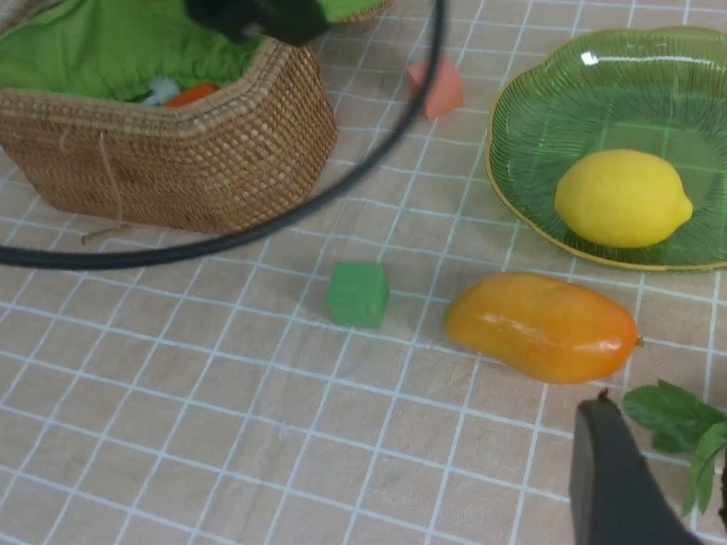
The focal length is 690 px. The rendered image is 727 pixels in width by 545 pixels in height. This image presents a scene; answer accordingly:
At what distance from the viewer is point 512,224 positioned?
0.532 m

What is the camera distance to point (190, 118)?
0.486 metres

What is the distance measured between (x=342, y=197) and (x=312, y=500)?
0.256m

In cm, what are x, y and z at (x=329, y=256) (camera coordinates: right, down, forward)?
(-2.7, -1.2, 55.0)

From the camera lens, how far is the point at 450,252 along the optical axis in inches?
20.81

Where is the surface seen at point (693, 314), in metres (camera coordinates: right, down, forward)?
(0.224, 0.029, 0.455)

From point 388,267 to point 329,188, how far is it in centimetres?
8.1

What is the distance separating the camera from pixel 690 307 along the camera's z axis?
459 millimetres

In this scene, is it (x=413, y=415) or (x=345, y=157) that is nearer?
(x=413, y=415)

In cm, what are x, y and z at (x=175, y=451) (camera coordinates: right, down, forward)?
(-12.9, 12.3, 48.0)

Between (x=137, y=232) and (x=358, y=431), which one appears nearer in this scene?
(x=358, y=431)

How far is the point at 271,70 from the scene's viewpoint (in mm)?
506

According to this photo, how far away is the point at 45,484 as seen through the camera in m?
0.488

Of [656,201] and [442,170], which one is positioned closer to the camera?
[656,201]

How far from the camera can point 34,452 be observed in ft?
1.656

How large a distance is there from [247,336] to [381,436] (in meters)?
0.135

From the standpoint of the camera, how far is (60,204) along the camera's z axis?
2.065 ft

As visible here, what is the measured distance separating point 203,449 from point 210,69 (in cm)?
34.8

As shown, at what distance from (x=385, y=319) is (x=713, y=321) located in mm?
225

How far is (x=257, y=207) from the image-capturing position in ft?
1.839

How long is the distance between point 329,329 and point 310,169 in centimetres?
14.8
